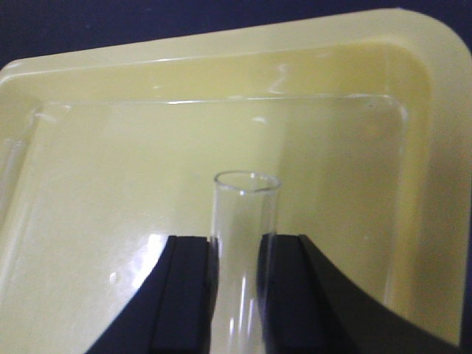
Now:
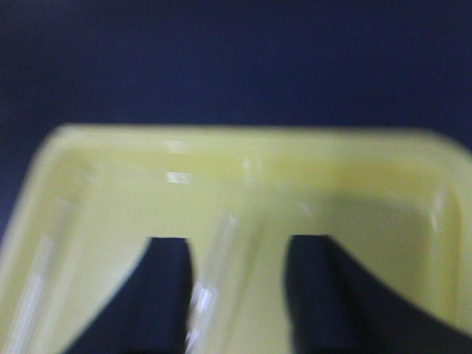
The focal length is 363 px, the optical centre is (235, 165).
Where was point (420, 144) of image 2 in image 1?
[404, 13]
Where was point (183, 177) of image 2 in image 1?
[136, 110]
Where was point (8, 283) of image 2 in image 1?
out of view
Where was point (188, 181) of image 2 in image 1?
[142, 114]
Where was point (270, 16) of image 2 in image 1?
out of view
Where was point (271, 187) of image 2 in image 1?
[232, 107]
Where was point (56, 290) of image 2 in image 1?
[15, 249]
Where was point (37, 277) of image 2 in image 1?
out of view
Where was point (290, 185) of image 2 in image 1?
[254, 100]
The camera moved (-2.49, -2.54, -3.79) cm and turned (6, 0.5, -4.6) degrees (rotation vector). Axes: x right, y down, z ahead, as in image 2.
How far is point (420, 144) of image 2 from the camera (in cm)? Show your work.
Match in image 1: (404, 13)
Lens distortion: small
Corrected for the turn = (404, 13) rotated by (-6, -0.5, 4.6) degrees = (404, 70)
Parallax in y = 70 - 144 = -74 px
Pixels from centre = 70 - 165 = -95 px
Depth = (focal length × move down - pixels from centre × move ahead) / parallax = (363 × (-2.54) - (-95) × (-3.79)) / (-74) = (-922.02 - 360.05) / (-74) = -1282.07 / (-74) = 17.3 cm
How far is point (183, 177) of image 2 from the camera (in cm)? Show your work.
Match in image 1: (136, 110)
Lens distortion: small
Corrected for the turn = (136, 110) rotated by (-6, -0.5, 4.6) degrees = (137, 141)
Parallax in x = 137 - 183 = -46 px
Pixels from centre = 137 - 235 = -98 px
Depth = (focal length × move right - pixels from centre × move ahead) / parallax = (363 × (-2.49) - (-98) × (-3.79)) / (-46) = (-903.87 - 371.42) / (-46) = -1275.29 / (-46) = 27.7 cm
